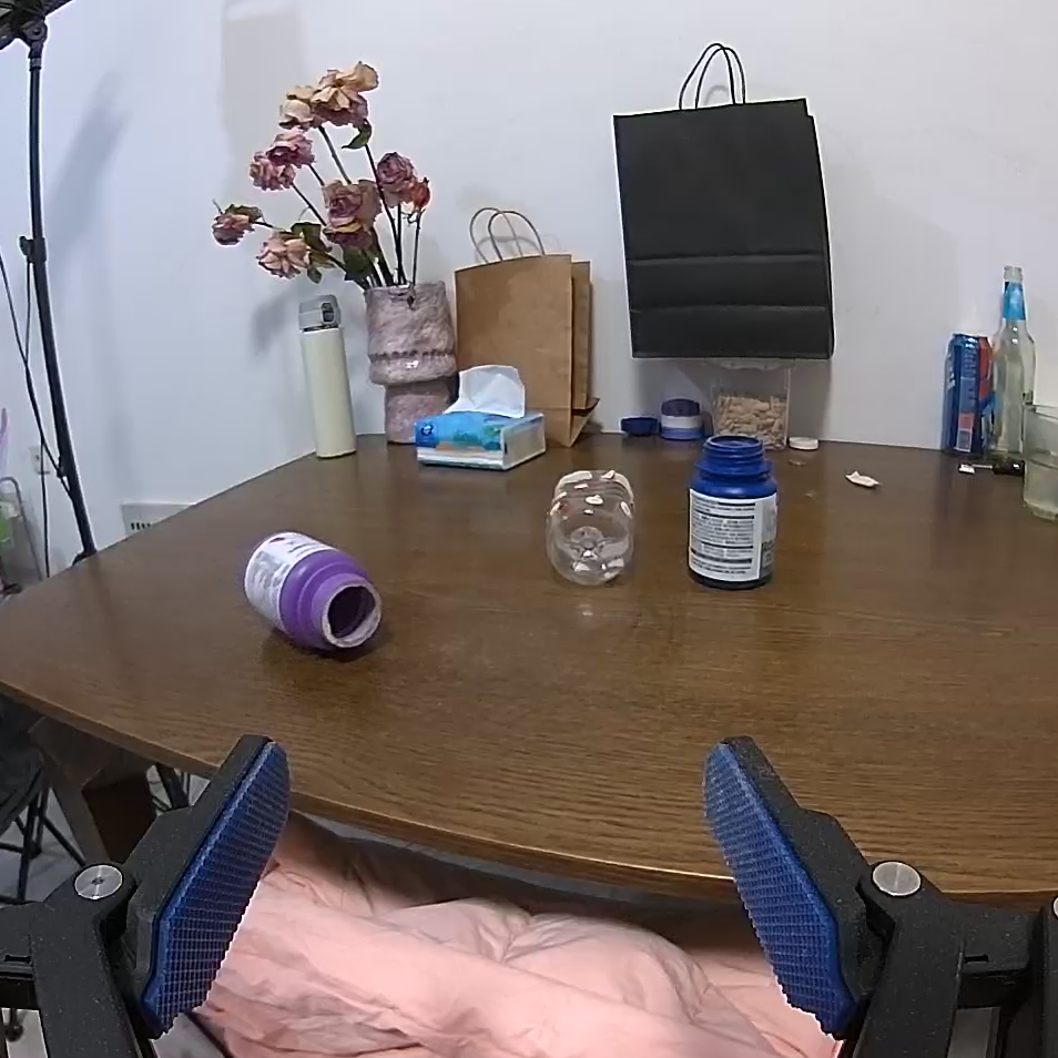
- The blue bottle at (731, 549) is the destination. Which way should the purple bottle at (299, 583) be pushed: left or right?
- right
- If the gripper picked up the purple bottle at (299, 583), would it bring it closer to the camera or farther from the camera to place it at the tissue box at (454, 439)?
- farther
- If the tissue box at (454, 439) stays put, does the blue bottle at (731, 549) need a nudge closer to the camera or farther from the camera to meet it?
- farther
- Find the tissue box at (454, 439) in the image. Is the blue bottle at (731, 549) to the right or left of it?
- right
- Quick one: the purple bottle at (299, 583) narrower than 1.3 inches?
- no
